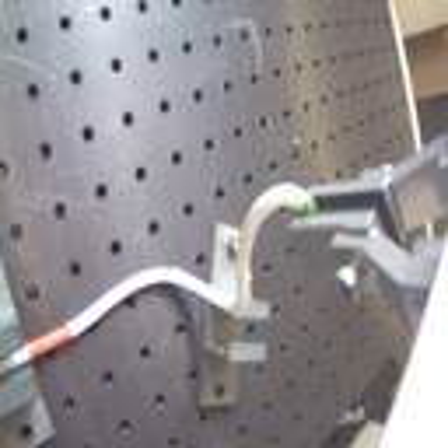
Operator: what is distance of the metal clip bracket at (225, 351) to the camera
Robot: roughly 220mm
